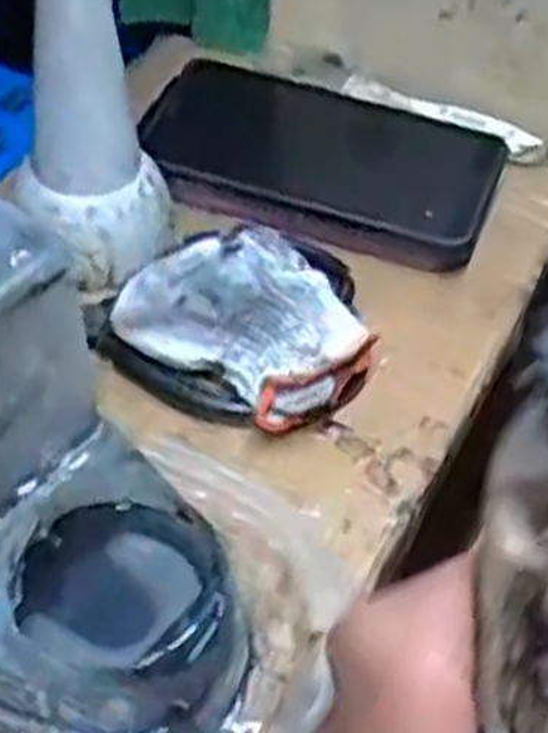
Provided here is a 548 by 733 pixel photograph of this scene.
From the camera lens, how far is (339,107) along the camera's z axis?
53.5 centimetres

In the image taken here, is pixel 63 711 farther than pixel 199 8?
No

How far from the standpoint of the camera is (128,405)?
1.422 feet

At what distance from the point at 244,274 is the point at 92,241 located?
0.087 m

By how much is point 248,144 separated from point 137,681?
27.8 centimetres

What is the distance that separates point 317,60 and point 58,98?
0.179 meters

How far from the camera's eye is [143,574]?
13.75 inches

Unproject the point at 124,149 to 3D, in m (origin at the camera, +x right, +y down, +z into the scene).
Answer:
(-0.058, -0.084, 0.455)

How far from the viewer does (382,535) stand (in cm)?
39.9

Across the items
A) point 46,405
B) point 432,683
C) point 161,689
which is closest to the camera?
point 432,683

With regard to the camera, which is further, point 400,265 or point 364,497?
point 400,265

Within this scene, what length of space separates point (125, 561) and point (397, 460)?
0.385 feet

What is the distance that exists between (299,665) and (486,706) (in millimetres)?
224

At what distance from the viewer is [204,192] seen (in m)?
0.507

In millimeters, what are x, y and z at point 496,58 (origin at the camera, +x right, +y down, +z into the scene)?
(104, -142, 543)

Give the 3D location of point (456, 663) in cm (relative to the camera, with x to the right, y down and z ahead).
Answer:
(2.4, 3.9, 14.4)

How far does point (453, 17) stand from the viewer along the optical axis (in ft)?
1.770

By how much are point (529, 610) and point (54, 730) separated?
22.5 centimetres

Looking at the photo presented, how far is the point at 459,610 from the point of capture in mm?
147

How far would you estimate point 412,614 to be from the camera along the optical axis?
14.7cm

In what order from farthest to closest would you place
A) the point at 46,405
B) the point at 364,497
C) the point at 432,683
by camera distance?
the point at 364,497 > the point at 46,405 > the point at 432,683

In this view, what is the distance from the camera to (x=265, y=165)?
51.4 centimetres

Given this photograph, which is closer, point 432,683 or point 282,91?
point 432,683
